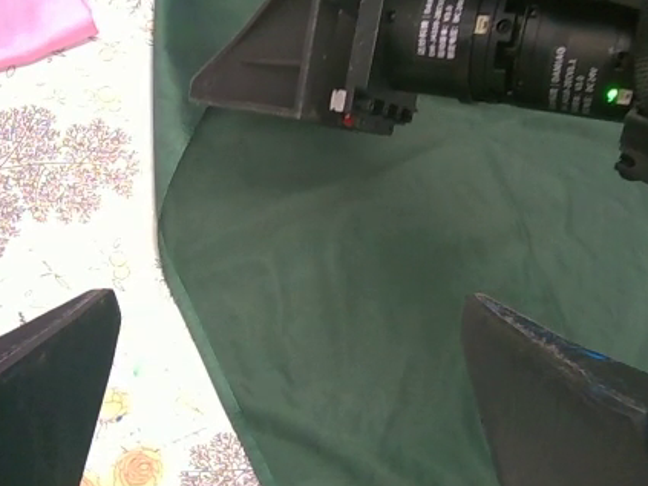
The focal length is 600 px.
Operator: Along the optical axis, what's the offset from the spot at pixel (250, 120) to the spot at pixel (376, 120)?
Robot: Around -8.2 cm.
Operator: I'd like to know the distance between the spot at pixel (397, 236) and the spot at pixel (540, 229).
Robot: Around 11.9 cm.
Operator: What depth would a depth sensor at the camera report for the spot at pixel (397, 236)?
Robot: Around 40.4 cm.
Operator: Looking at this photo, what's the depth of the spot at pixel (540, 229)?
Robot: Around 44.9 cm.
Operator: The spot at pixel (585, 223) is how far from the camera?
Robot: Around 46.6 cm.
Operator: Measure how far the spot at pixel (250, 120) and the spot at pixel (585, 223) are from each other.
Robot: Around 26.9 cm.
